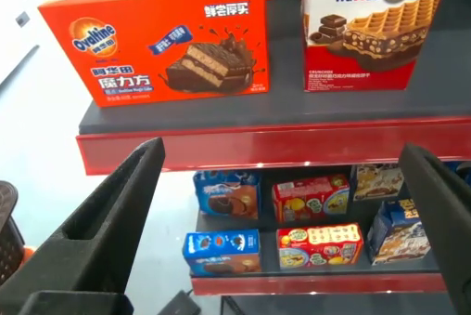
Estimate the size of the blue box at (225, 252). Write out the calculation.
Real size ≈ 12.6 cm
Edges: (184, 255), (259, 251)
Apparent size = √((259 - 184)² + (255 - 251)²) = 75 px
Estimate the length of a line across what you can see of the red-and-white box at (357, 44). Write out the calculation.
Real size ≈ 9.5 cm
Edges: (304, 44), (422, 44)
Apparent size = 422 - 304 = 118 px
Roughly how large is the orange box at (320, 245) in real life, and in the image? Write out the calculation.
Real size ≈ 14.0 cm
Edges: (279, 249), (363, 242)
Apparent size = √((363 - 279)² + (249 - 242)²) = 84 px
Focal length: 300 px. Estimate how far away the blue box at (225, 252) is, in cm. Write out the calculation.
Distance from the camera = focal length × real size / apparent size = 300 × 12.6 / 75 = 50.4 cm
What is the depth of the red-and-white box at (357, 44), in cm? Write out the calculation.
Distance from the camera = focal length × real size / apparent size = 300 × 9.5 / 118 = 24.2 cm
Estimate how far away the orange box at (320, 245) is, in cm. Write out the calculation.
Distance from the camera = focal length × real size / apparent size = 300 × 14.0 / 84 = 50.0 cm
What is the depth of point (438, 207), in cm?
9.9
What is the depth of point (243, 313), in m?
0.806
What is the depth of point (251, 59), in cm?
25.7
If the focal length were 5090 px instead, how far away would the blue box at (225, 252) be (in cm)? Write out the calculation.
Distance from the camera = focal length × real size / apparent size = 5090 × 12.6 / 75 = 855.1 cm
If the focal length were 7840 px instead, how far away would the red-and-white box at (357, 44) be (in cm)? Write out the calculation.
Distance from the camera = focal length × real size / apparent size = 7840 × 9.5 / 118 = 631.2 cm
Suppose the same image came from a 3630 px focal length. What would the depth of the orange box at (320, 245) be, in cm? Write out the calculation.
Distance from the camera = focal length × real size / apparent size = 3630 × 14.0 / 84 = 605.0 cm
